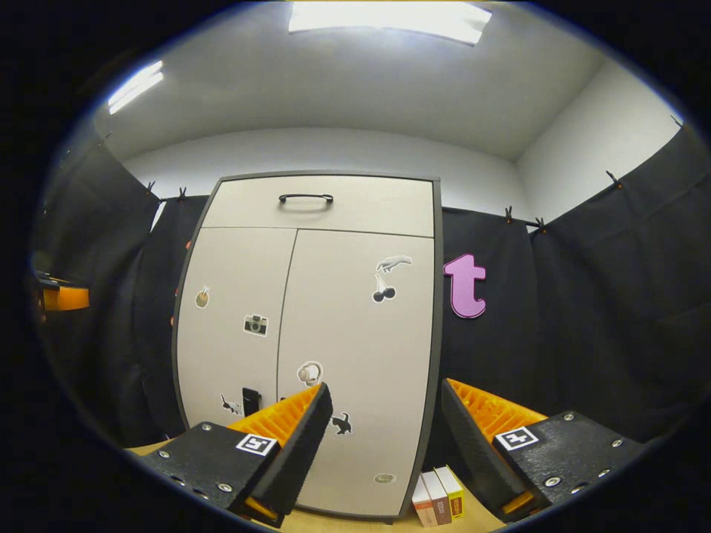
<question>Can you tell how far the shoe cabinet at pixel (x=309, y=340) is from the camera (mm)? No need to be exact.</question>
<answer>386 mm.</answer>
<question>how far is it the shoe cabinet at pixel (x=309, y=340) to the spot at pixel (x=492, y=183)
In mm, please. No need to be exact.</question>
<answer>1974 mm.</answer>
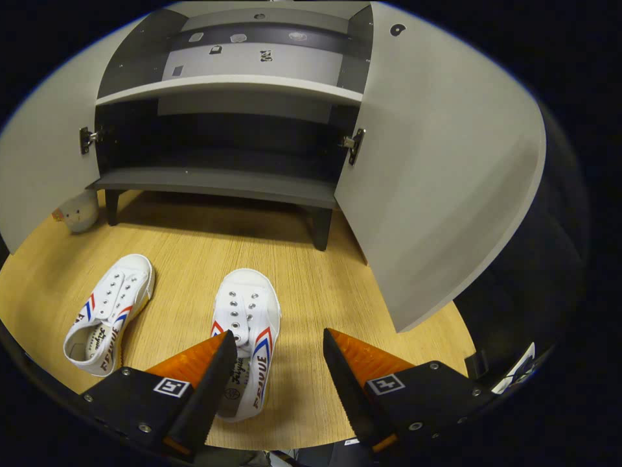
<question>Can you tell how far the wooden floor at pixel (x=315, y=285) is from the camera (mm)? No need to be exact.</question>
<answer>361 mm.</answer>
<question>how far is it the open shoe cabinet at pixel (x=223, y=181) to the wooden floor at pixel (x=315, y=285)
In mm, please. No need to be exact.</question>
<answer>267 mm.</answer>
